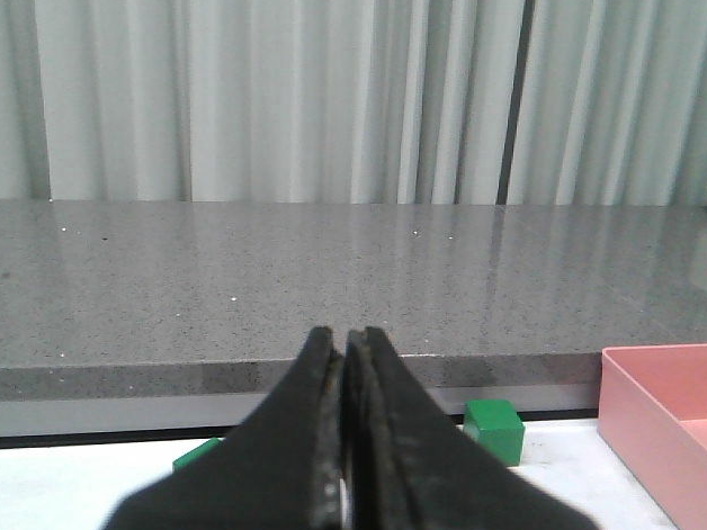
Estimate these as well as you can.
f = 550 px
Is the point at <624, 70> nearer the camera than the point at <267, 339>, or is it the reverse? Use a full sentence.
Looking at the point at <624, 70> and the point at <267, 339>, the camera sits closer to the point at <267, 339>.
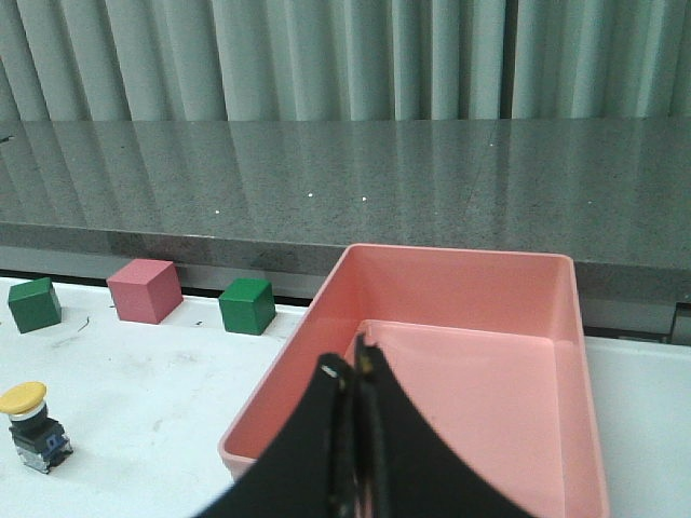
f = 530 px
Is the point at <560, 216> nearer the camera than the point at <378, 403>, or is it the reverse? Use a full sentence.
Looking at the point at <560, 216> and the point at <378, 403>, the camera sits closer to the point at <378, 403>.
